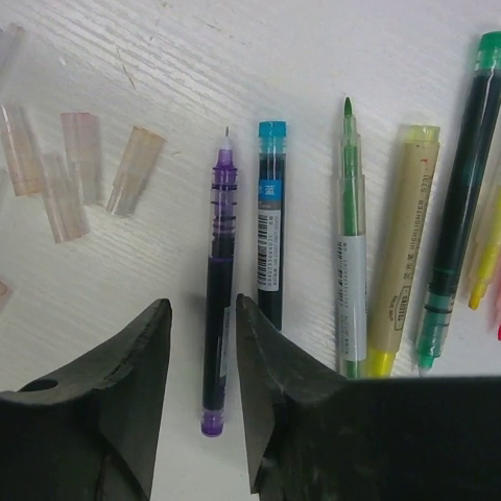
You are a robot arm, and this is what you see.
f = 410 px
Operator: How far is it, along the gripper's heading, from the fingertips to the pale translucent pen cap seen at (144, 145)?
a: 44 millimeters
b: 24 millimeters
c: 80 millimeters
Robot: a
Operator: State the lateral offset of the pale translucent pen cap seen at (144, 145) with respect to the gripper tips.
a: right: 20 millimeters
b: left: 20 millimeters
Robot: b
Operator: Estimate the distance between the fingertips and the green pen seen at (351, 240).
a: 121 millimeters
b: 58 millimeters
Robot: b
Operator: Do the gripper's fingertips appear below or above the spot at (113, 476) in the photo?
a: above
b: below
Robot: a
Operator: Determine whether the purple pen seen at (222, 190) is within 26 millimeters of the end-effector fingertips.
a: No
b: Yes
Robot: a
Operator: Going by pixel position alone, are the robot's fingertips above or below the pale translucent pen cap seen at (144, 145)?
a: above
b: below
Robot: b
